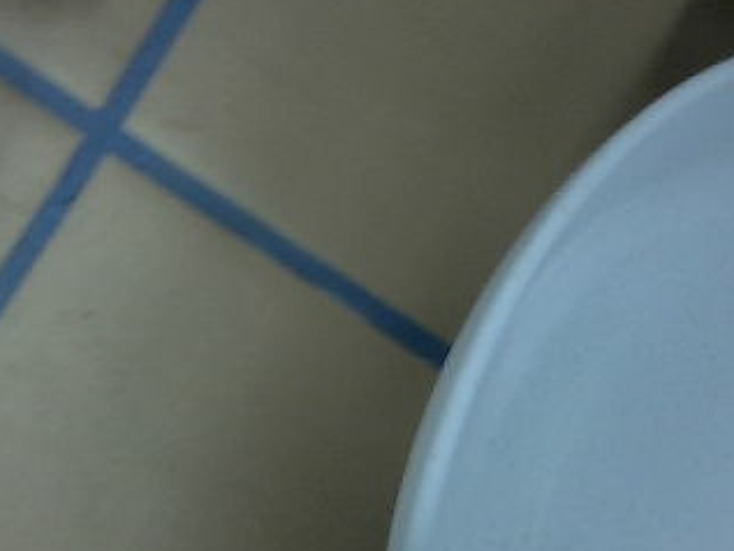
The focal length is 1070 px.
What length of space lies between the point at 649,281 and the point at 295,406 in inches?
7.54

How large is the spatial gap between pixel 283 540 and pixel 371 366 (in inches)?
2.83

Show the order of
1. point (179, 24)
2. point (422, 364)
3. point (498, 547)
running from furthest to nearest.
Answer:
point (422, 364) > point (179, 24) > point (498, 547)

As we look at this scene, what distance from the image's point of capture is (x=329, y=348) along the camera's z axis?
380 millimetres

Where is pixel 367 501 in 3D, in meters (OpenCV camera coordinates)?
(0.000, 0.082, 0.390)

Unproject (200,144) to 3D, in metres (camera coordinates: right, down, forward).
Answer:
(-0.057, -0.045, 0.366)

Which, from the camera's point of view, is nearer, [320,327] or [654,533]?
[654,533]

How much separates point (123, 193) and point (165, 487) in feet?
0.349

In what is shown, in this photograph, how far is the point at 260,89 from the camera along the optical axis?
36.5cm

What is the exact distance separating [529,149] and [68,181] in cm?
16.0

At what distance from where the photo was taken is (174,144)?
36.5 centimetres

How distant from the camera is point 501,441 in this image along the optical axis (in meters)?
0.200

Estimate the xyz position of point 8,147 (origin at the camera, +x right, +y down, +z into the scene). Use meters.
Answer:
(-0.122, -0.044, 0.359)

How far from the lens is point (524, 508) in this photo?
0.661ft

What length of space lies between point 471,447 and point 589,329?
0.126ft

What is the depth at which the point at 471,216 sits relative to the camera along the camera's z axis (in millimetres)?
379

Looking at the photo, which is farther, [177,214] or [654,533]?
[177,214]

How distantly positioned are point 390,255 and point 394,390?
49 mm

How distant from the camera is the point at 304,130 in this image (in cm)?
36.9

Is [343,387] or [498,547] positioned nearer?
[498,547]

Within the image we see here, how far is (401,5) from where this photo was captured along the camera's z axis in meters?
0.366

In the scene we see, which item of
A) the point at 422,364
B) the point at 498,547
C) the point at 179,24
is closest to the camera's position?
the point at 498,547

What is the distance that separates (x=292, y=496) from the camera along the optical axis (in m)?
0.387
